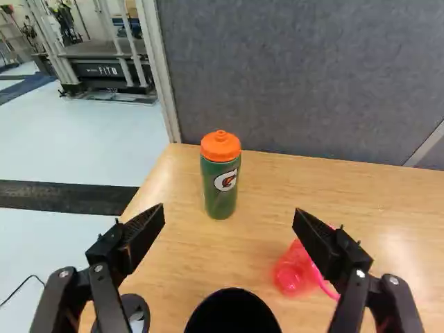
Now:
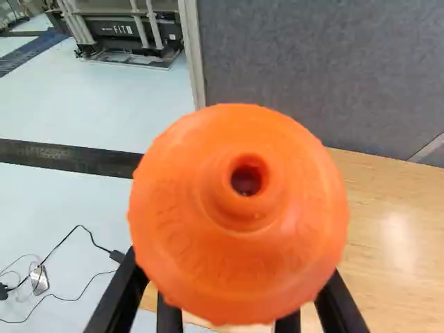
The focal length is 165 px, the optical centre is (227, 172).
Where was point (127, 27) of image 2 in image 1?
[113, 68]
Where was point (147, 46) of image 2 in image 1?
[132, 84]
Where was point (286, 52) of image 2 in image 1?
[257, 53]
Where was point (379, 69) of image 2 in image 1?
[356, 65]
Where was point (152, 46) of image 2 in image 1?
[136, 85]
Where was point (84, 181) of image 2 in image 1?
[47, 220]
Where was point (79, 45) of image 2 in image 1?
[63, 85]
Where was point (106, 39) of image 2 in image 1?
[91, 80]
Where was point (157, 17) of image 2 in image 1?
[142, 59]
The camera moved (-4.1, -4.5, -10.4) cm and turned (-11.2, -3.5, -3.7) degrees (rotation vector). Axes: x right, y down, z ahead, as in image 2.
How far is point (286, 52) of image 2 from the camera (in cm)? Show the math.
Same point in image 1: (257, 53)
Lens distortion: small
With the camera's turn undone = (257, 53) rotated by (11.2, 3.5, 3.7) degrees = (285, -4)
Parallax in y = -4 - 52 = -56 px
Pixels from centre = -4 - 172 = -176 px
Depth = (focal length * move down - pixels from centre * move ahead) / parallax = (165 * (-4.5) - (-176) * (-10.4)) / (-56) = (-742.5 - 1830.4) / (-56) = -2572.9 / (-56) = 45.9 cm
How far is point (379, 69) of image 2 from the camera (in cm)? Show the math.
Same point in image 1: (356, 65)
Lens distortion: small
With the camera's turn undone = (356, 65) rotated by (11.2, 3.5, 3.7) degrees = (407, 15)
Parallax in y = 15 - 69 = -54 px
Pixels from centre = 15 - 172 = -157 px
Depth = (focal length * move down - pixels from centre * move ahead) / parallax = (165 * (-4.5) - (-157) * (-10.4)) / (-54) = (-742.5 - 1632.8) / (-54) = -2375.3 / (-54) = 44.0 cm
